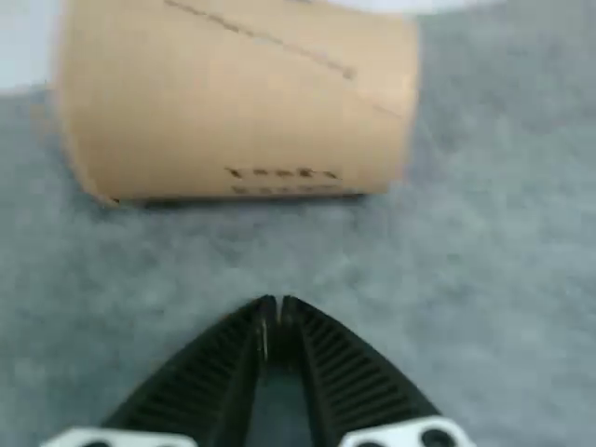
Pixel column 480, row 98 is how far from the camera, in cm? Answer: Approximately 18.8 cm.
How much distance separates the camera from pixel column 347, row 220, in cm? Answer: Approximately 15.9 cm.
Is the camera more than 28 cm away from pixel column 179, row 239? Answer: No.
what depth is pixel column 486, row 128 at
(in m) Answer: Approximately 0.179 m.
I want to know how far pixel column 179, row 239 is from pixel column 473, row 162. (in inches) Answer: Approximately 4.7 in.
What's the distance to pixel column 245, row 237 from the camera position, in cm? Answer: Approximately 15.8 cm.
